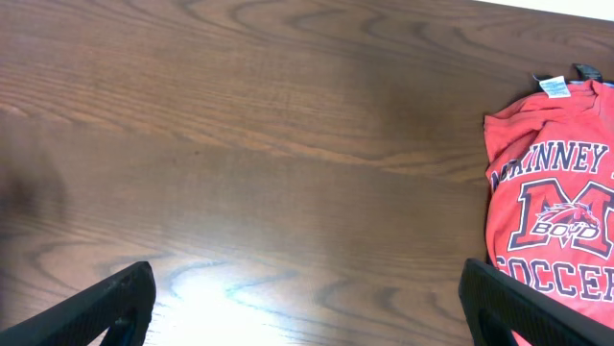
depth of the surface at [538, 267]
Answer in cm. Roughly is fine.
Estimated at 46 centimeters.
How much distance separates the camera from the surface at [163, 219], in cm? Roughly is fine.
The surface at [163, 219] sits about 49 centimeters away.
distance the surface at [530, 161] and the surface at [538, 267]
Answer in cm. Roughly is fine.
roughly 16 centimeters
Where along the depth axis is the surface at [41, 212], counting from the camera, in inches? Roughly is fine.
About 19 inches.
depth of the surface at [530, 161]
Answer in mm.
Depth: 471 millimeters.
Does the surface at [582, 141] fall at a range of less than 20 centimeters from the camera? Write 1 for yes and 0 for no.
0
